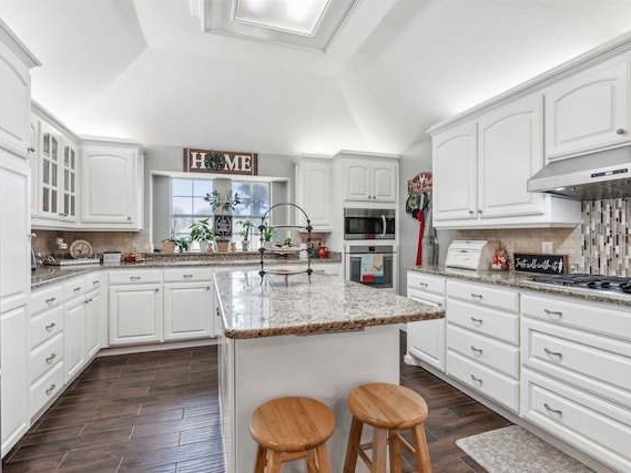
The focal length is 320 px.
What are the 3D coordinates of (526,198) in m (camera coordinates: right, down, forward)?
(1.49, -0.27, 2.29)

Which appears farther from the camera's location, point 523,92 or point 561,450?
point 523,92

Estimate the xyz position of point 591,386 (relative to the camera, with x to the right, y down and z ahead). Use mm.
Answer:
(1389, 753, 1633)

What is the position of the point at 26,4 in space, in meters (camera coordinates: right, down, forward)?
(-1.87, -1.50, 2.09)

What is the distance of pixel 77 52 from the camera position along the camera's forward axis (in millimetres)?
2677

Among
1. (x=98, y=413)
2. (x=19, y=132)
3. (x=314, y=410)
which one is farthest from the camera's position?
(x=98, y=413)

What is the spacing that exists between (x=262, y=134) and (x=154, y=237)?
1.93 metres

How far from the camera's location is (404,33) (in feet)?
9.44

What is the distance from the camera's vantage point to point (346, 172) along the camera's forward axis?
4075mm

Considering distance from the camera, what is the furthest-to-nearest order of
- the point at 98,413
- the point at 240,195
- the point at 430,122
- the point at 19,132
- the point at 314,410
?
1. the point at 240,195
2. the point at 430,122
3. the point at 98,413
4. the point at 19,132
5. the point at 314,410

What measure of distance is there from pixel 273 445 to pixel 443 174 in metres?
2.74

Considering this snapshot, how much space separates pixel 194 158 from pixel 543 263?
12.8 feet

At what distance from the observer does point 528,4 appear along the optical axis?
85.3 inches

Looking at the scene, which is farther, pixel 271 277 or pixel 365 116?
pixel 365 116

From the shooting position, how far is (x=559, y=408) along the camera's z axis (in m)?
1.78

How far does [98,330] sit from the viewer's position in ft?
10.1

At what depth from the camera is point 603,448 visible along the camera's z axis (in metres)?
1.58

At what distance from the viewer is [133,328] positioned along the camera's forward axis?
10.9 feet

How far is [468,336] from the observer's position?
2393mm

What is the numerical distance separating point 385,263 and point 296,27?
9.17 feet

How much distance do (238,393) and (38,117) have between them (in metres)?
2.82

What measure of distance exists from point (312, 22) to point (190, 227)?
278 cm

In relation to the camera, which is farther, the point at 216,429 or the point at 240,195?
the point at 240,195
